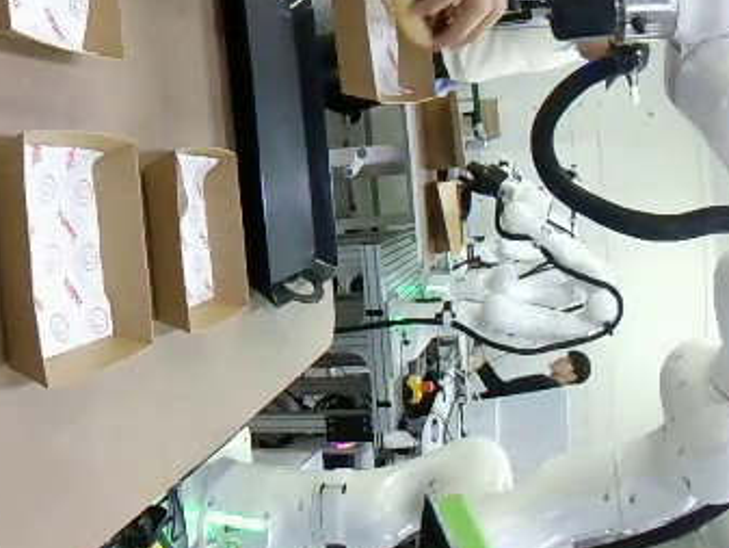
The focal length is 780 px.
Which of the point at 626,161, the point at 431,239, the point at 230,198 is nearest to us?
the point at 230,198

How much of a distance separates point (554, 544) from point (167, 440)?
0.508 metres

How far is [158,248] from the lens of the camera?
593 mm

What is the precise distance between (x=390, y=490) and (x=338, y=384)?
1722 mm

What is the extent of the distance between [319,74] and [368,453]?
1.961 m

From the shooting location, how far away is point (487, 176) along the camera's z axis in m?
2.837

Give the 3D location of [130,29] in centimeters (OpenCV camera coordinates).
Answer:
(-18.5, -19.9, 59.4)

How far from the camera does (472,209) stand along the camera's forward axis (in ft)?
9.864

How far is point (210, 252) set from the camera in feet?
2.308

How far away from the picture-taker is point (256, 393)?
83.8cm

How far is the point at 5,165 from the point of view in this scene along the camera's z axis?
0.409 meters

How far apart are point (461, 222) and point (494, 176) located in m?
0.204

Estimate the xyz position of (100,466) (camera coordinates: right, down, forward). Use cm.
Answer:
(-18.0, 13.5, 51.0)

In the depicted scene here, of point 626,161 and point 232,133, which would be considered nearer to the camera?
point 232,133

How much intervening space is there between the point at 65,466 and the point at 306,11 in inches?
29.75

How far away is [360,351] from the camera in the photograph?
2567 millimetres

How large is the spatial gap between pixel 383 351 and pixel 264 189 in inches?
68.51

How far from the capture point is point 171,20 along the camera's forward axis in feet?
2.206

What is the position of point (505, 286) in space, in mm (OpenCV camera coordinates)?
(523, 48, 2881)

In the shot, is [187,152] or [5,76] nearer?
[5,76]

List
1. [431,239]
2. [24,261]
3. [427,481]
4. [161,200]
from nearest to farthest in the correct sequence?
1. [24,261]
2. [161,200]
3. [427,481]
4. [431,239]

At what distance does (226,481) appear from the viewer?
1.043 meters

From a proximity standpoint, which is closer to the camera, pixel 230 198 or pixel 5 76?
pixel 5 76
